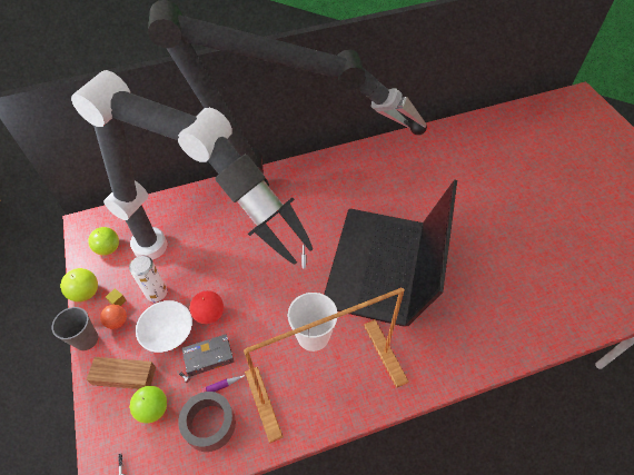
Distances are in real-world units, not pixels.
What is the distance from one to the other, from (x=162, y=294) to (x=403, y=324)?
1.893 ft

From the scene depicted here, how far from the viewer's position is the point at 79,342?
1081 millimetres

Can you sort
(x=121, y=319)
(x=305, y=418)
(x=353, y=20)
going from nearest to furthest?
(x=305, y=418) < (x=121, y=319) < (x=353, y=20)

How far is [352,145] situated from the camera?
4.932 feet

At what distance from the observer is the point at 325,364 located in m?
1.107

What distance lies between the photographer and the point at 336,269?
123.5cm

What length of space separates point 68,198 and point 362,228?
0.828m

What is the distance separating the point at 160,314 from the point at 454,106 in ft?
3.676

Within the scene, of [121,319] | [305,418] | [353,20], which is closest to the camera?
[305,418]

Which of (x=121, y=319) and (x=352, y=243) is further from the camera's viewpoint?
(x=352, y=243)

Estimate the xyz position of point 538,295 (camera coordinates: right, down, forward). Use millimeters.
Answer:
(537, 140, 1202)

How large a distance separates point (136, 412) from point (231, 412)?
0.191m

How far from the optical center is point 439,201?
1.219 meters

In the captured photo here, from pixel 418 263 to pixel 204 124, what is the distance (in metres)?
0.631

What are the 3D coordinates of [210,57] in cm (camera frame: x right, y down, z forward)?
(-25.7, -43.6, 119.2)

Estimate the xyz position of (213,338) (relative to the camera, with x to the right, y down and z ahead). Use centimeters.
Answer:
(-23.5, 22.9, 111.6)

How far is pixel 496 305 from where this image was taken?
1.187m

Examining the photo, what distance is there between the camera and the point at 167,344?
3.718 ft

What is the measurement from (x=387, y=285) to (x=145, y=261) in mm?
571

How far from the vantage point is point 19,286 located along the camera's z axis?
83.40 inches

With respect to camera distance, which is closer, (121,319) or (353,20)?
(121,319)

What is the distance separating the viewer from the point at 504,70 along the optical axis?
1.571 meters
